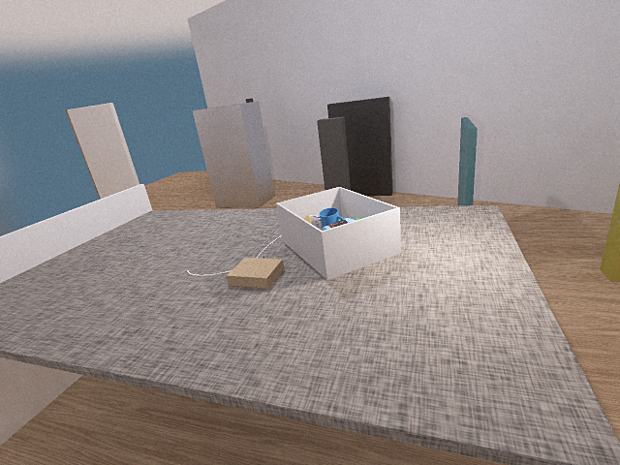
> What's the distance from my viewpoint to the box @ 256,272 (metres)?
1.120 meters
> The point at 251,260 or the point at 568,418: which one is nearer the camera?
the point at 568,418
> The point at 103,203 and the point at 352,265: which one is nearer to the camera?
the point at 352,265
